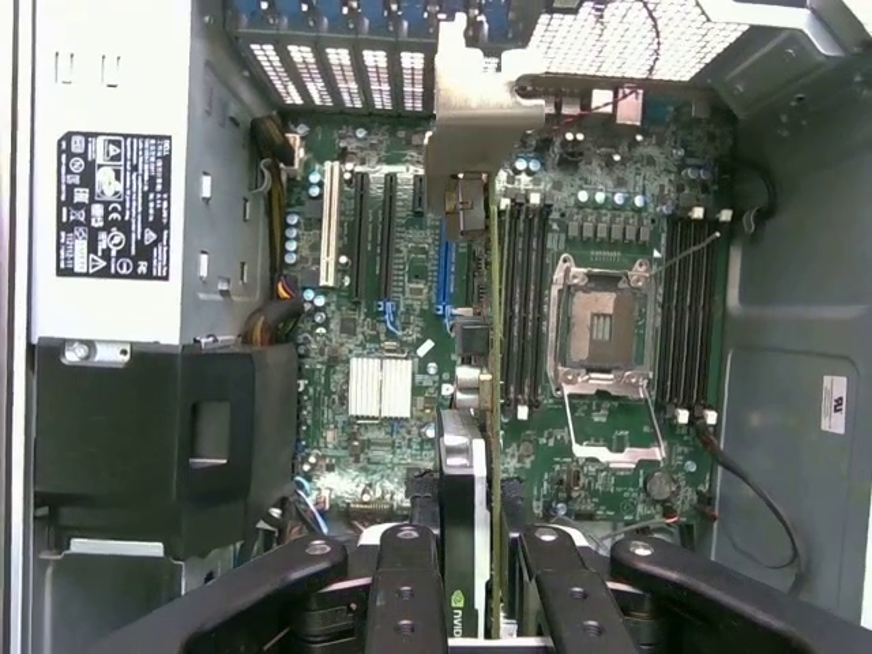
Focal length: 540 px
Determine whether the label located at [115, 206] is narrower than 100 mm. Write 1 for yes and 0 for no. 1
What distance separates the gpu located at [461, 478] from the CPU socket located at [600, 327]? No need to be exact. Use a full sentence. A straight line from the gpu located at [461, 478] to the CPU socket located at [600, 327] would be 285 mm long.
